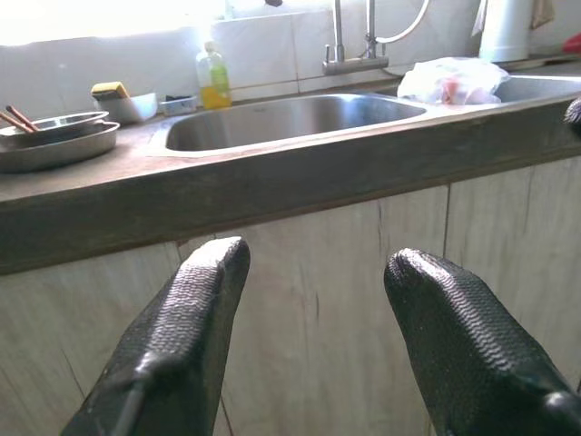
What distance is point (483, 31) from the camera at in inches?
Answer:
Roughly 37.1 inches
what is distance of point (78, 15) to the camera
(in inches)
Answer:
Roughly 36.0 inches
Which is the far one, point (333, 25) or point (167, 310)?
Answer:
Point (333, 25)
Point (214, 24) — depth in inches?
Answer:
Roughly 33.3 inches
Answer this for the image: point (466, 38) closer to the camera than point (236, 51)?
Answer:
No
